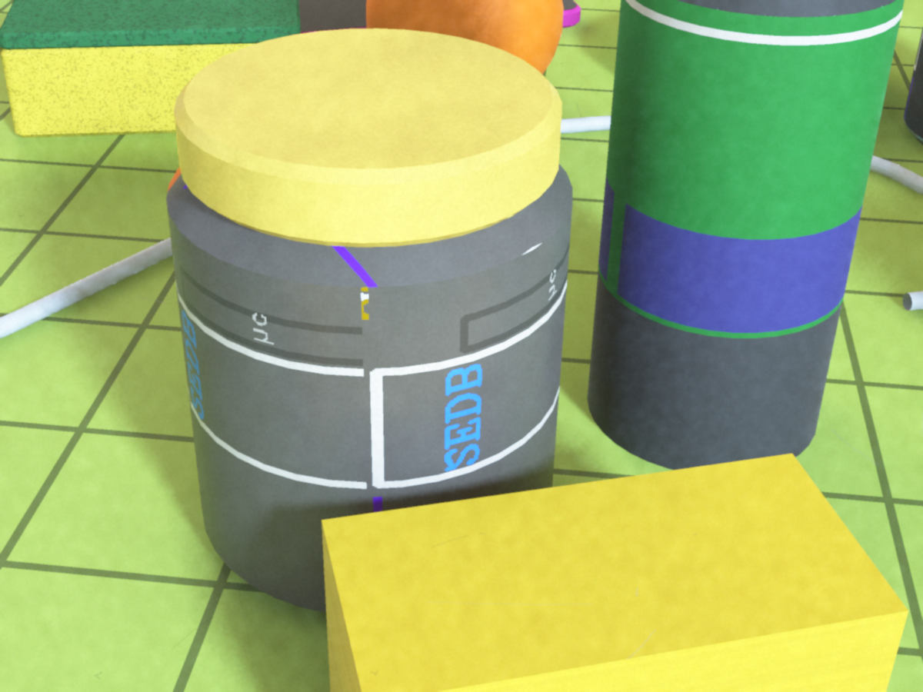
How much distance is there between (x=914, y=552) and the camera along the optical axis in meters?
0.30

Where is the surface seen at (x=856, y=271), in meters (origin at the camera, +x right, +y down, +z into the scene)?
(0.123, -0.023, 0.408)

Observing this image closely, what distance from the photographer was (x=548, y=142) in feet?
0.79

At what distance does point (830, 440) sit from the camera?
0.33 m

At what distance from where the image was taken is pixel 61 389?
0.35 metres

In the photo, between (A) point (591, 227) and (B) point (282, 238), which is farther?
(A) point (591, 227)

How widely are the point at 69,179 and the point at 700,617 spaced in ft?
1.02

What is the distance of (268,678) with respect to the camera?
26.3cm

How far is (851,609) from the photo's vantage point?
0.714 ft

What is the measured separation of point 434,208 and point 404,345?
2.6 cm

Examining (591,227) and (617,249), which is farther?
(591,227)

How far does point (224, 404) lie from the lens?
254mm

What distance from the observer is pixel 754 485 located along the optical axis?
0.24 m

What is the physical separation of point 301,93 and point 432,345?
0.06m

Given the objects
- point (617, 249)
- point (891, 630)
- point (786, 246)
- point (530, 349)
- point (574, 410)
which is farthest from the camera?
point (574, 410)

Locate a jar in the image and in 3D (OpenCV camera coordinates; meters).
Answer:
(365,285), at (-0.017, -0.010, 0.228)

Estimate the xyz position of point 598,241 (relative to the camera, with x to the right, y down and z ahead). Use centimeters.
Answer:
(4.4, -3.4, 42.2)

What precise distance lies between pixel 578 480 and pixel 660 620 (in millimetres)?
104
